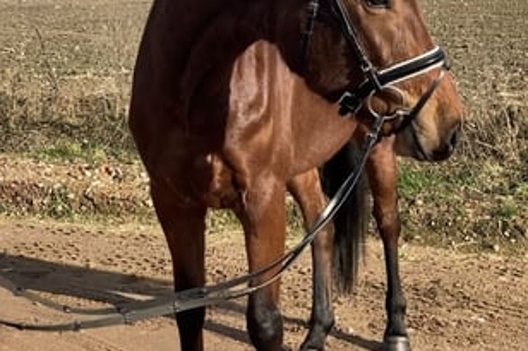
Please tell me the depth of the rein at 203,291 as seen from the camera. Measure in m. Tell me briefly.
The rein at 203,291 lies at roughly 3.077 m from the camera.
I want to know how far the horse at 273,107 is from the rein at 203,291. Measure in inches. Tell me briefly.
Measured in 3D, the distance from the horse at 273,107 to the rein at 203,291 is 24.5 in.
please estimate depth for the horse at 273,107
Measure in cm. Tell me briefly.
The camera sees the horse at 273,107 at a depth of 331.9 cm.
